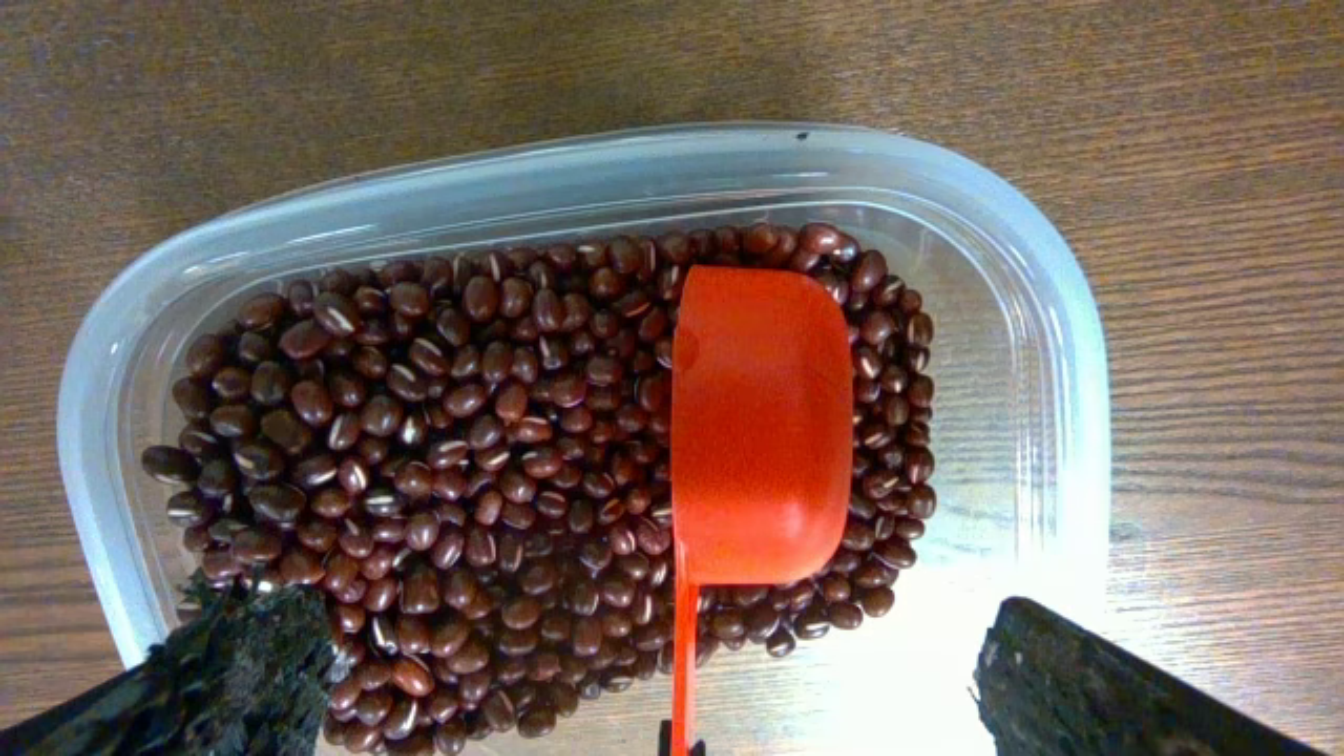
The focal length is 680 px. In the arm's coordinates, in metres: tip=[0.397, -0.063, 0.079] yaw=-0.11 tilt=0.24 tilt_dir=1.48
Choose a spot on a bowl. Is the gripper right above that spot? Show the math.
Bowl: at (866, 694)
Going straight down, the gripper lands at: (667, 522)
Gap right in the picture ≈ 0.057 m
Gap up in the picture ≈ -0.074 m
Picture right, in the arm's axes = (cos(yaw), sin(yaw)) = (cos(-0.11), sin(-0.11)) = (0.994, -0.110)
Picture up, in the arm's axes = (-sin(yaw), cos(yaw)) = (0.110, 0.994)
Move = gap right × picture right + gap up × picture up = 0.057 × (0.994, -0.110) + (-0.074) × (0.110, 0.994) = (0.049, -0.080) m
New position = tip + move = (0.397, -0.063) + (0.049, -0.080) = (0.446, -0.143) m
Distance to move = √(0.049² + (-0.080)²) = 0.094 m
Lined up (within 0.02 m)? 0.094 ≥ 0.02, so no
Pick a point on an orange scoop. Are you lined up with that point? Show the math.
Orange scoop: at (763, 376)
Going straight down, the gripper lands at: (667, 522)
Gap right in the picture ≈ 0.014 m
Gap up in the picture ≈ 0.033 m
Picture right, in the arm's axes = (cos(yaw), sin(yaw)) = (cos(-0.11), sin(-0.11)) = (0.994, -0.110)
Picture up, in the arm's axes = (-sin(yaw), cos(yaw)) = (0.110, 0.994)
Move = gap right × picture right + gap up × picture up = 0.014 × (0.994, -0.110) + 0.033 × (0.110, 0.994) = (0.018, 0.031) m
New position = tip + move = (0.397, -0.063) + (0.018, 0.031) = (0.415, -0.032) m
Distance to move = √(0.018² + 0.031²) = 0.036 m
Lined up (within 0.02 m)? 0.036 ≥ 0.02, so no
